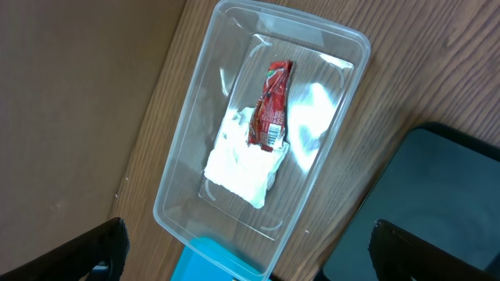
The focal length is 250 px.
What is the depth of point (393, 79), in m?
0.323
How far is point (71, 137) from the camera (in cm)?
37.7
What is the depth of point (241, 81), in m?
0.403
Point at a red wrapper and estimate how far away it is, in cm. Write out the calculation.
Position in the image: (266, 133)
Opposite edges: (264, 149), (277, 61)
Apparent span = sqrt((277 - 264)^2 + (149 - 61)^2) = 89 px
True span: about 12.9 cm
Depth = focal length * true span / apparent span = 250 * 12.9 / 89 = 36.2 cm
